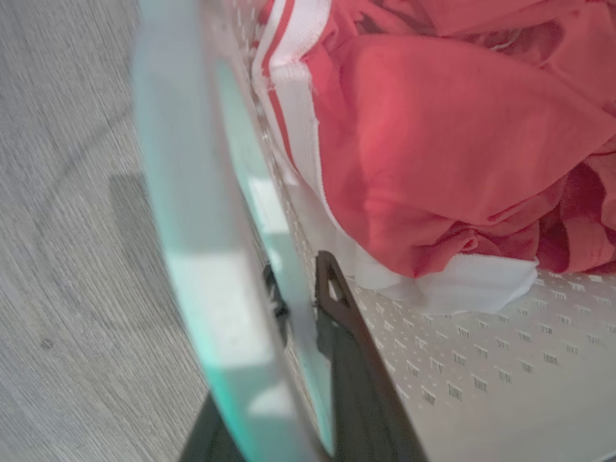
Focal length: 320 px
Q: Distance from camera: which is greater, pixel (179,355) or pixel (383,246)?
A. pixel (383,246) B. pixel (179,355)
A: B. pixel (179,355)
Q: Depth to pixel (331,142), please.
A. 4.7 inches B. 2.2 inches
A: A. 4.7 inches
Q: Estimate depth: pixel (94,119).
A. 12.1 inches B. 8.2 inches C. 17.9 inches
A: B. 8.2 inches
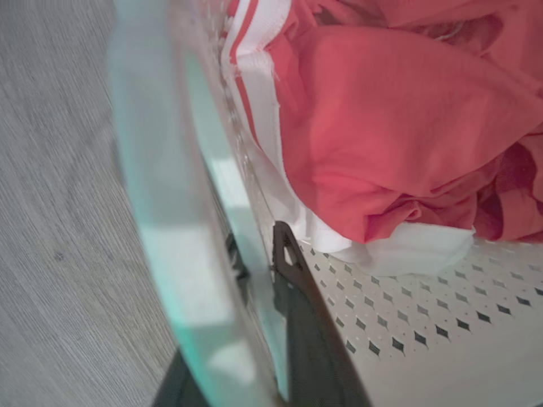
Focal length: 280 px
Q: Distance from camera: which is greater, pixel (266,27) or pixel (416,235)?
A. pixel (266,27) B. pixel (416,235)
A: B. pixel (416,235)
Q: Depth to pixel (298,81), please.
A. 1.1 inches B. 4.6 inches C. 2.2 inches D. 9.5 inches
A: B. 4.6 inches
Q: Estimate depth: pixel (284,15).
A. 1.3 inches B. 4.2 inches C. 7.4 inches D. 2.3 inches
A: B. 4.2 inches
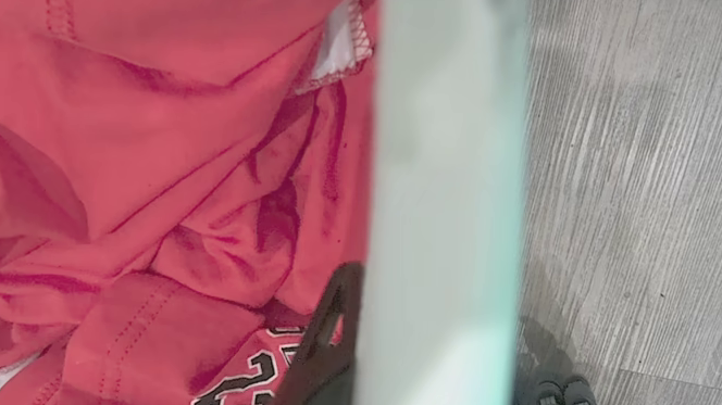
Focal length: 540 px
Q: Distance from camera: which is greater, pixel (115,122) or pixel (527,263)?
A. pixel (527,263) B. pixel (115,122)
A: A. pixel (527,263)
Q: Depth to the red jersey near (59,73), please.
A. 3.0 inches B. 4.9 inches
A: B. 4.9 inches
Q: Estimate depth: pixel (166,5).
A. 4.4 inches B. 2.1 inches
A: A. 4.4 inches
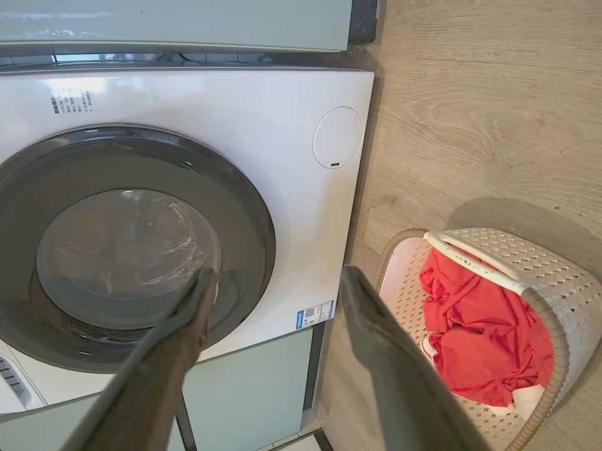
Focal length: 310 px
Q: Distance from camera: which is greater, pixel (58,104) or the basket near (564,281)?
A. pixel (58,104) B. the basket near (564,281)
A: A. pixel (58,104)
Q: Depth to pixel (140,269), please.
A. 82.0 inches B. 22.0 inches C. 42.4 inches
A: B. 22.0 inches
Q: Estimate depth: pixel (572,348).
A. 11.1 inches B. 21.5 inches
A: A. 11.1 inches
